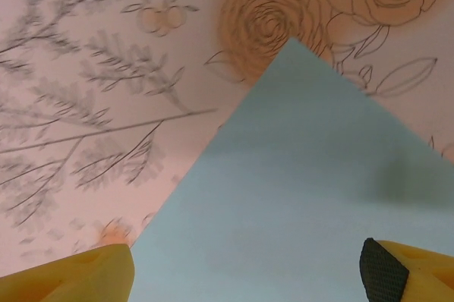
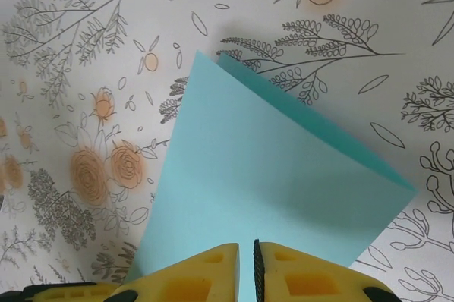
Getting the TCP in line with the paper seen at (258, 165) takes 0.5 centimetres to the right and 0.8 centimetres up.
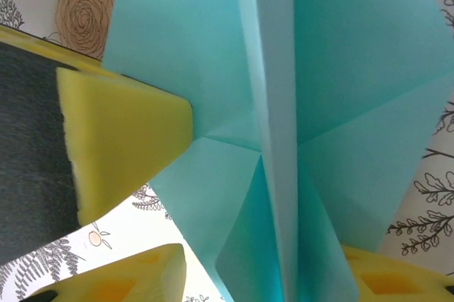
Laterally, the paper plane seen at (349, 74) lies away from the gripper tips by 2.7 centimetres to the right.
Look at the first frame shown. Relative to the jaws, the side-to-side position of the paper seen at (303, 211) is 2.2 centimetres to the right.
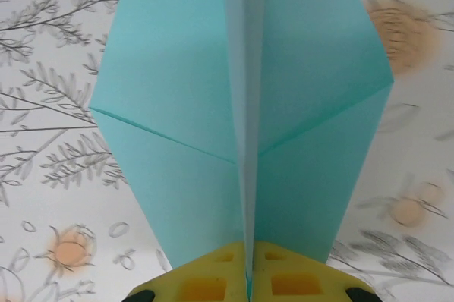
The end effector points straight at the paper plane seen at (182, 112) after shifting 1.9 centimetres to the left and 4.3 centimetres up.
